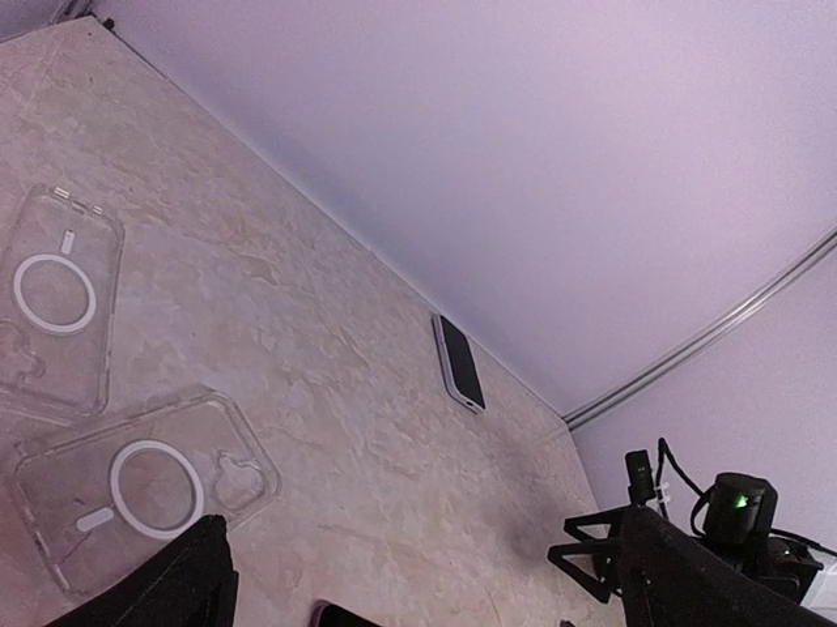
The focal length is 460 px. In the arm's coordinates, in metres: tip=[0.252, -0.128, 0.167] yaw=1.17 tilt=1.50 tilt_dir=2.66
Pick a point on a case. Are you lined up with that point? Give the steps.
Case: at (59, 267)
Going straight down, the gripper lands at: (144, 624)
Offset right in the picture ≈ -0.140 m
Offset up in the picture ≈ 0.147 m
Picture right, in the arm's axes = (cos(yaw), sin(yaw)) = (cos(1.17), sin(1.17)) = (0.390, 0.921)
Picture up, in the arm's axes = (-sin(yaw), cos(yaw)) = (-0.921, 0.390)
Move = offset right × picture right + offset up × picture up = -0.140 × (0.390, 0.921) + 0.147 × (-0.921, 0.390) = (-0.190, -0.072) m
New position = tip + move = (0.252, -0.128) + (-0.190, -0.072) = (0.062, -0.200) m
Distance to move = √((-0.190)² + (-0.072)²) = 0.203 m
Lined up (within 0.02 m)? 0.203 ≥ 0.02, so no
